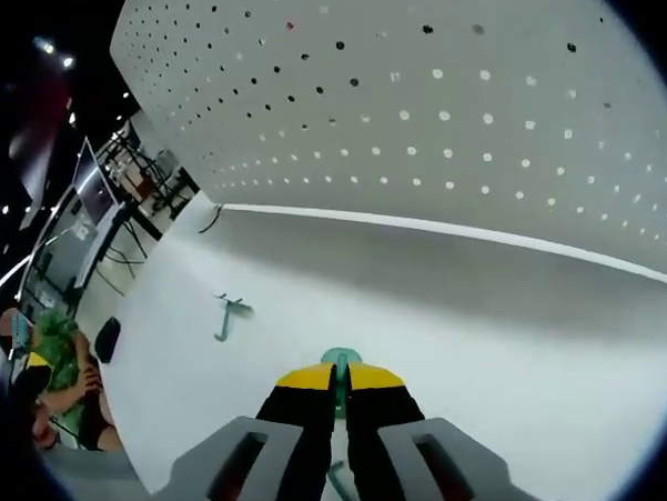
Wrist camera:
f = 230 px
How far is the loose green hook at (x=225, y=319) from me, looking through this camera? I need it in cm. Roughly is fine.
20 centimeters

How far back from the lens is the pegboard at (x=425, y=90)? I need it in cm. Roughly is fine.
10 centimeters

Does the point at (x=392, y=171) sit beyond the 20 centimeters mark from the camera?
no

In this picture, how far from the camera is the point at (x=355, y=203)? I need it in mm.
210 millimeters

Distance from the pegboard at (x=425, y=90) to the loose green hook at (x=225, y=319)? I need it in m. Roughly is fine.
0.24 meters

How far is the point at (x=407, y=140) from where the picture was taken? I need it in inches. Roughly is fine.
5 inches

